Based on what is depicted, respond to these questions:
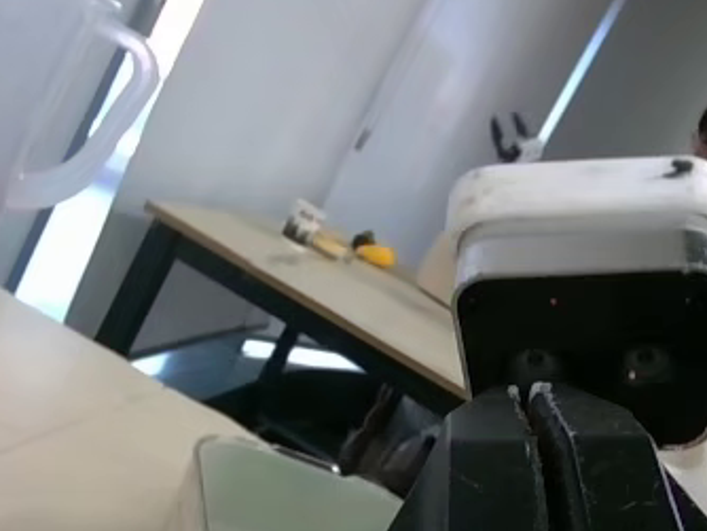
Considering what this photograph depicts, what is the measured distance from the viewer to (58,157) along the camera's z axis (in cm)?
55.2

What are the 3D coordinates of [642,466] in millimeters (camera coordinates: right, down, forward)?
(24, 17, 67)

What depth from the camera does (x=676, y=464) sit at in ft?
0.441

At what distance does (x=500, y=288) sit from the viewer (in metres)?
0.124

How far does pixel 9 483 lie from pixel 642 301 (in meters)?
0.438

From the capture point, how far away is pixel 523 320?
0.414ft

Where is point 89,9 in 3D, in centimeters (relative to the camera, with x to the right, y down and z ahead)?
(-15.2, -14.9, 52.6)

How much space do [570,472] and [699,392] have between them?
0.070 metres

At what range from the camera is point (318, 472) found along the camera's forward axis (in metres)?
0.494

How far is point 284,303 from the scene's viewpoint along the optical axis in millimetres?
1368

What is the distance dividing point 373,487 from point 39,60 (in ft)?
1.024

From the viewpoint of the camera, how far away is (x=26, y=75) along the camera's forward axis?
0.502 metres

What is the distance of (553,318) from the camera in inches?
4.92

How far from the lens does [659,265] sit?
0.117 meters

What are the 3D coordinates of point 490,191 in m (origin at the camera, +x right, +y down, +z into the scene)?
(0.022, -0.011, 0.130)
